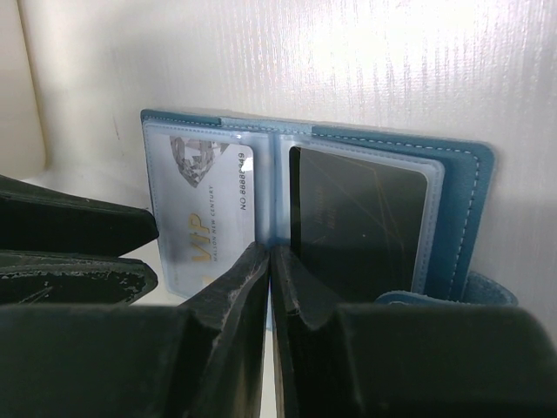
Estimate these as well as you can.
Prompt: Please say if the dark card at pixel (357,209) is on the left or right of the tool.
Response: Right, no doubt.

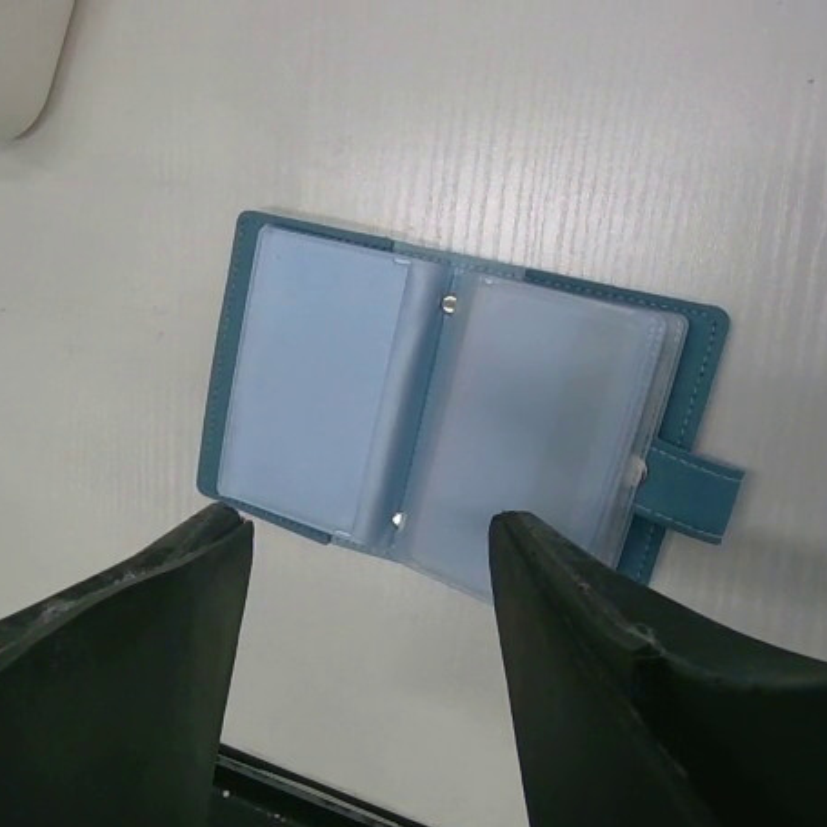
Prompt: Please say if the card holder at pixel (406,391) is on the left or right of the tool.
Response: Right, no doubt.

